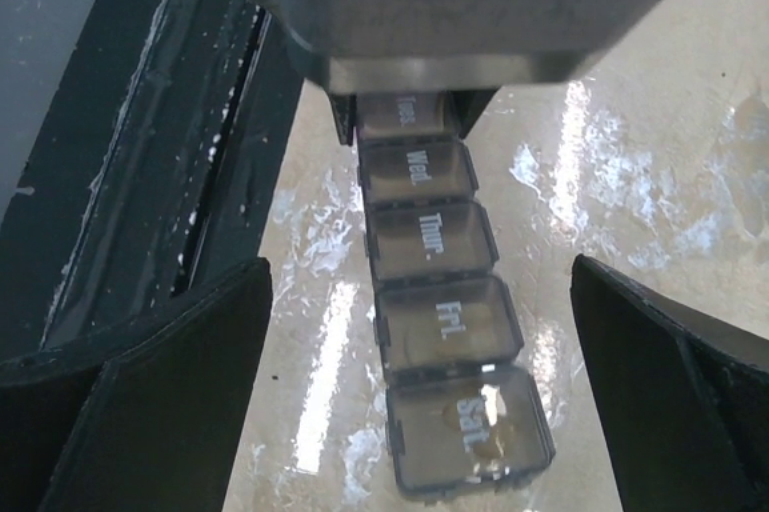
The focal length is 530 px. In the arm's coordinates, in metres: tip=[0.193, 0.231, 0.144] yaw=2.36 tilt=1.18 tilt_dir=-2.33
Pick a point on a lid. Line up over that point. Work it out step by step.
Lid: at (465, 434)
Going straight down, the gripper lands at: (420, 268)
Offset right in the image ≈ 0.012 m
Offset up in the image ≈ -0.043 m
Image right, in the arm's axes = (cos(yaw), sin(yaw)) = (cos(2.36), sin(2.36)) = (-0.710, 0.704)
Image up, in the arm's axes = (-sin(yaw), cos(yaw)) = (-0.704, -0.710)
Move = offset right × image right + offset up × image up = 0.012 × (-0.710, 0.704) + (-0.043) × (-0.704, -0.710) = (0.022, 0.039) m
New position = tip + move = (0.193, 0.231) + (0.022, 0.039) = (0.215, 0.270) m
Distance to move = √(0.022² + 0.039²) = 0.045 m
Already lined up (within 0.02 m)? 0.045 ≥ 0.02, so no
